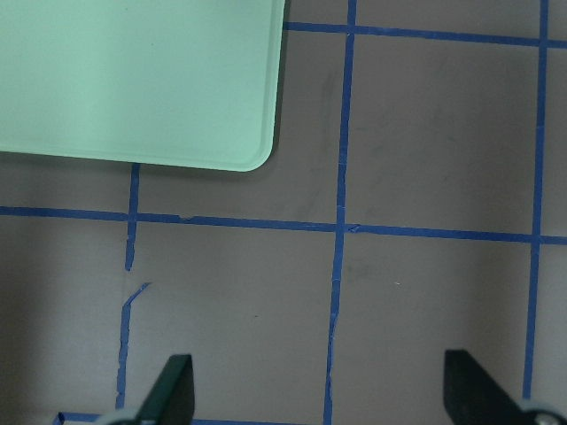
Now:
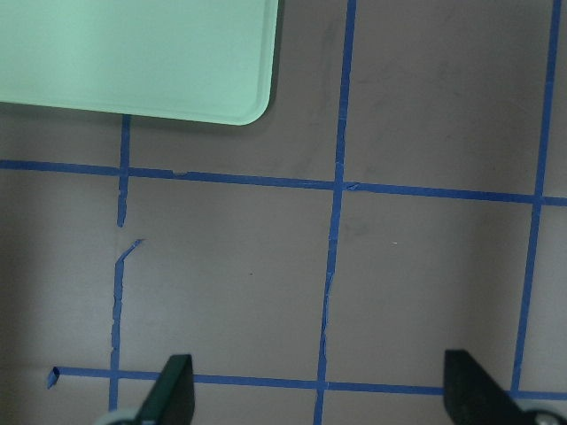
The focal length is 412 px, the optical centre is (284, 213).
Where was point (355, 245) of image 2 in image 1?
[358, 286]
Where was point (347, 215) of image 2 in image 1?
[349, 256]
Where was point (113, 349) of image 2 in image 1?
[119, 393]
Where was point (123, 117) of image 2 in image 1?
[132, 165]
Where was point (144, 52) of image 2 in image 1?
[154, 104]
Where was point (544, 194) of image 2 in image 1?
[542, 233]
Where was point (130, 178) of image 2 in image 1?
[138, 223]
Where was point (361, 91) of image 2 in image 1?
[359, 137]
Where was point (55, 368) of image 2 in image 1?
[60, 414]
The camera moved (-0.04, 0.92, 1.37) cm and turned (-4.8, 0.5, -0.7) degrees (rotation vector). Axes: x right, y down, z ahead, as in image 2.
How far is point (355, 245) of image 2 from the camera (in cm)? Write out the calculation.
Match in image 1: (358, 286)
Lens distortion: small
Without the rotation = (358, 286) rotated by (4.8, -0.5, 0.7) degrees = (353, 252)
Shift in y = 252 - 245 = 7 px, too small to triangulate
Estimated depth ≈ 48.0 cm
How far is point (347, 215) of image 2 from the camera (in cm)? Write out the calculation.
Match in image 1: (349, 256)
Lens distortion: small
Without the rotation = (349, 256) rotated by (4.8, -0.5, 0.7) degrees = (345, 222)
Shift in y = 222 - 215 = 7 px, too small to triangulate
Estimated depth ≈ 47.7 cm
